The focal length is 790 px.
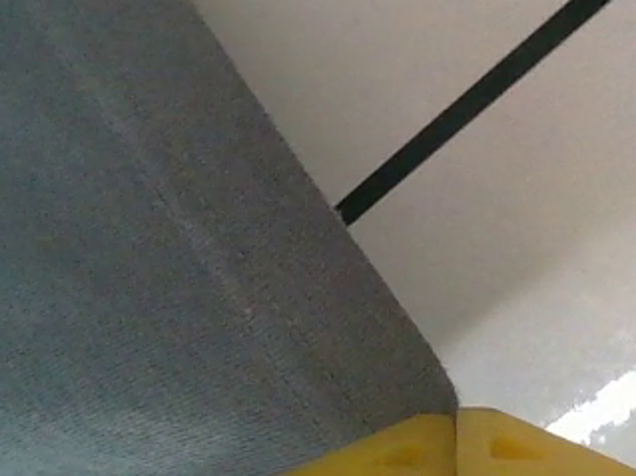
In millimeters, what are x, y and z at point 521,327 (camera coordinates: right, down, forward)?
(32, 14, 123)

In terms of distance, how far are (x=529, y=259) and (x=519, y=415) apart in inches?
1.07

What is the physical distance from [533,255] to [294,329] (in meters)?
0.038

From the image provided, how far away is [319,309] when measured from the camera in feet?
0.389

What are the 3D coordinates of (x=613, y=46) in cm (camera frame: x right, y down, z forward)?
(4.2, -2.7, 10.5)

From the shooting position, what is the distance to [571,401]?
0.125 meters

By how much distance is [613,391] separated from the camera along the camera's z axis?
12.2 centimetres

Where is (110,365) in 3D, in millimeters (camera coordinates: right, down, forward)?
(-32, 20, 131)

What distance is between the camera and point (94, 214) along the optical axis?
4.89 inches

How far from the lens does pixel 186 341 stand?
126 millimetres

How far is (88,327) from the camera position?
0.130 m

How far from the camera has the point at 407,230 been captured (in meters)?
0.124

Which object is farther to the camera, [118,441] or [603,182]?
[118,441]

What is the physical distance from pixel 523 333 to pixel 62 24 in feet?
0.271

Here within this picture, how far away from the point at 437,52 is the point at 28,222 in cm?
6.8

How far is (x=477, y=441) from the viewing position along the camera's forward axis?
3.22 inches

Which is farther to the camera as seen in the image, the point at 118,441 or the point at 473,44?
the point at 118,441

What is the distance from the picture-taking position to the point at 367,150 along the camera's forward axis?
122 mm
